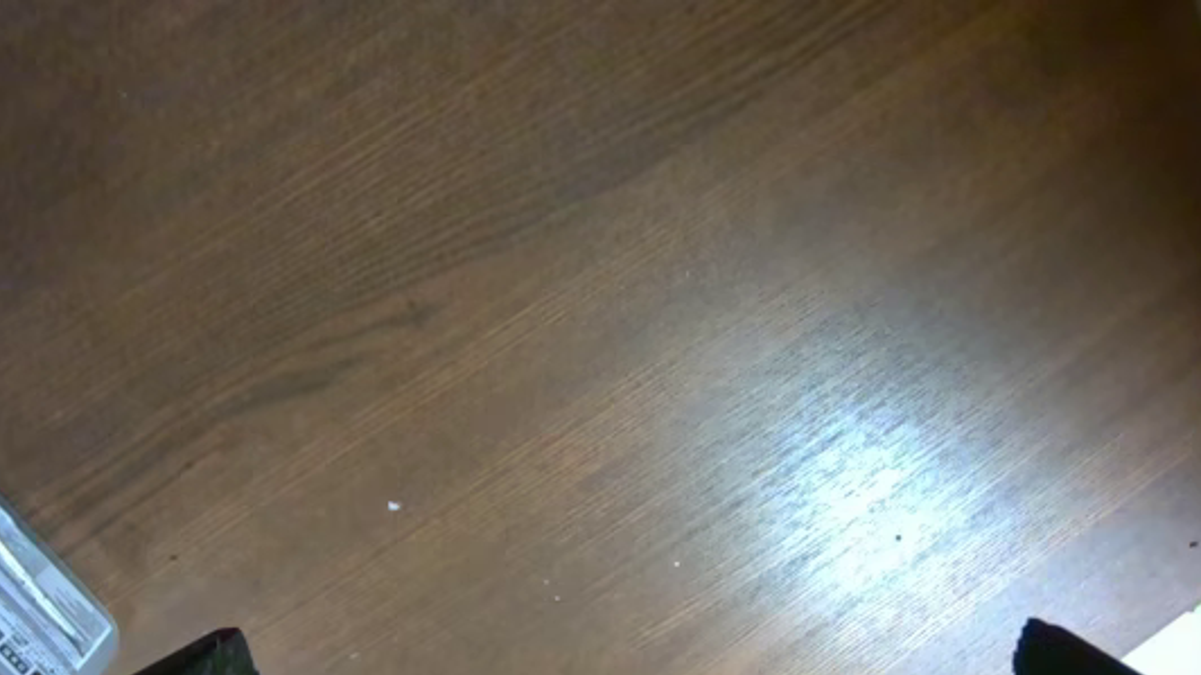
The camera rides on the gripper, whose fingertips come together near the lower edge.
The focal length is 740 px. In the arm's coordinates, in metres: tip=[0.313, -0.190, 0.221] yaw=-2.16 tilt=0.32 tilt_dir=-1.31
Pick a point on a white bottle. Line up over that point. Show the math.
White bottle: at (5, 633)
Spot straight below the gripper: (498, 385)
Error right in the image ≈ -0.168 m
Error up in the image ≈ -0.070 m
Image right, in the arm's axes = (cos(yaw), sin(yaw)) = (cos(-2.16), sin(-2.16)) = (-0.556, -0.831)
Image up, in the arm's axes = (-sin(yaw), cos(yaw)) = (0.831, -0.556)
Move = error right × image right + error up × image up = -0.168 × (-0.556, -0.831) + (-0.070) × (0.831, -0.556) = (0.035, 0.179) m
Target = tip + move = (0.313, -0.190) + (0.035, 0.179) = (0.348, -0.011) m
Length of the move = √(0.035² + 0.179²) = 0.182 m
Lined up already (within 0.02 m)? 0.182 ≥ 0.02, so no
